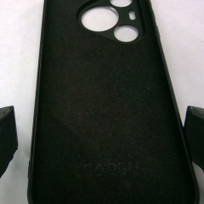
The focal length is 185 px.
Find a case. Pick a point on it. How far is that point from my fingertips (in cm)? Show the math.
Where the fingertips would meet: at (96, 115), depth ≈ 11.2 cm
Case: at (106, 106), depth ≈ 9.8 cm
Forward = object depth − fingertip depth = 9.8 − 11.2 = -1.4 cm
Right of the fingertips ≈ 0.4 cm
Down from the fingertips ≈ -0.6 cm
Total distance = √(forward² + right² + down²) = √((-1.4)² + 0.4² + (-0.6)²) = 1.6 cm
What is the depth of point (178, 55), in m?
0.12
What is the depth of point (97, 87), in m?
0.10
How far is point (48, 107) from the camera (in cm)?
11.5
